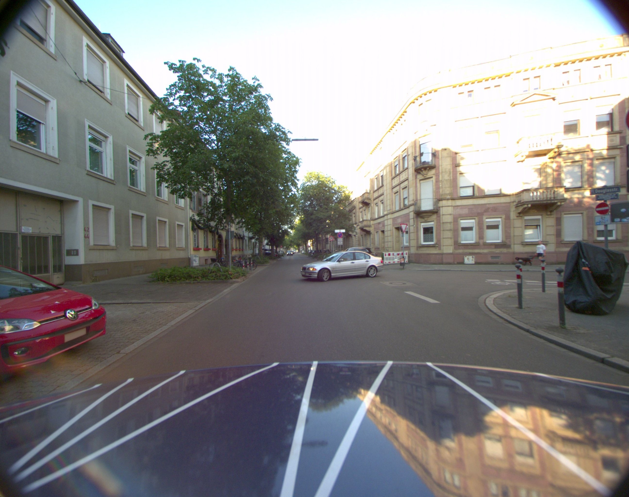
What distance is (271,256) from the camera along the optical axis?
3737 centimetres

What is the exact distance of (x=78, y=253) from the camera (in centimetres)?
969

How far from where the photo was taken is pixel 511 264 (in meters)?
16.0

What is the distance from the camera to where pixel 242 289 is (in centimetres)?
978

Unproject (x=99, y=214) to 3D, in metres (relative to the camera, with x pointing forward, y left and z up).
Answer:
(10.92, 10.72, 1.80)

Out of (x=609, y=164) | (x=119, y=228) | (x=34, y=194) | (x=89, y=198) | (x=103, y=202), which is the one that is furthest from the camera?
(x=609, y=164)

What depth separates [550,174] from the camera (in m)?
15.2

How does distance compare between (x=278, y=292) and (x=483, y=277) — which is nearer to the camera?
(x=278, y=292)

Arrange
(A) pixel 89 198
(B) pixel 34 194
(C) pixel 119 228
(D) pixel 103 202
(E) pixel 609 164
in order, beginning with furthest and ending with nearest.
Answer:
(E) pixel 609 164
(C) pixel 119 228
(D) pixel 103 202
(A) pixel 89 198
(B) pixel 34 194

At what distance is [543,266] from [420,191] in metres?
12.6

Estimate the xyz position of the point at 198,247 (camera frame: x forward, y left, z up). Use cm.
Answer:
(2134, 1136, 30)

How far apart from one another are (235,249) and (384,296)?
3104cm

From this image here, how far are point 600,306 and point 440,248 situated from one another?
1369cm

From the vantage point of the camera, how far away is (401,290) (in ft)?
27.6

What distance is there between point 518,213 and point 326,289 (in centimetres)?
1602

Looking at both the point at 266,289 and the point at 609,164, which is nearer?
the point at 266,289

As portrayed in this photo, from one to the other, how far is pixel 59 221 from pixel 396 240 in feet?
77.5

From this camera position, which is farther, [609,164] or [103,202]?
[609,164]

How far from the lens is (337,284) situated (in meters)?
10.1

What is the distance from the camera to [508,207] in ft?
52.8

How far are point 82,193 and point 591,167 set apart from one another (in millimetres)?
29456

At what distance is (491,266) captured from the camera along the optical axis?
16.3 meters

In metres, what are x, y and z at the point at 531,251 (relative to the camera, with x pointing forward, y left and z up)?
(15.63, -15.30, -0.01)
